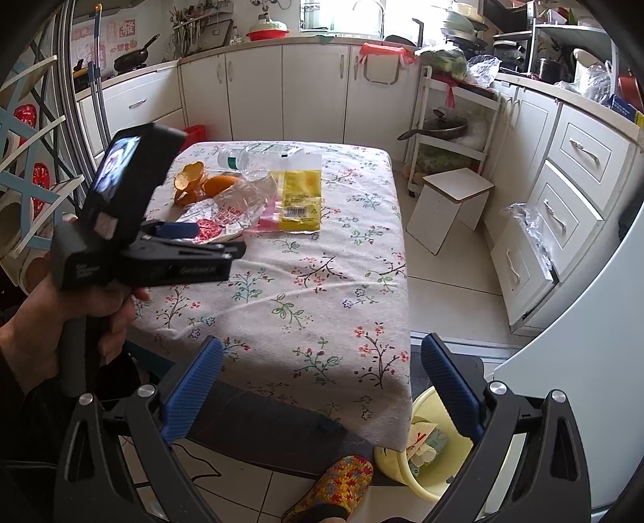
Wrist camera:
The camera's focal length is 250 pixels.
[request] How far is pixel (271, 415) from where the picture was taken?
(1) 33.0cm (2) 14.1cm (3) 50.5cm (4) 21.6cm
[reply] 3
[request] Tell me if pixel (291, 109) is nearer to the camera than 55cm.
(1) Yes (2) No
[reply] 2
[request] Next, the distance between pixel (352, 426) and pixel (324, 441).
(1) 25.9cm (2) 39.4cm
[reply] 2
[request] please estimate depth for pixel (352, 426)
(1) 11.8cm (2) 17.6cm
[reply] 2
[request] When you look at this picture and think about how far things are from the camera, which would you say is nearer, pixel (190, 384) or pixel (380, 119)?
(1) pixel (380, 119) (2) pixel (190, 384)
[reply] 2
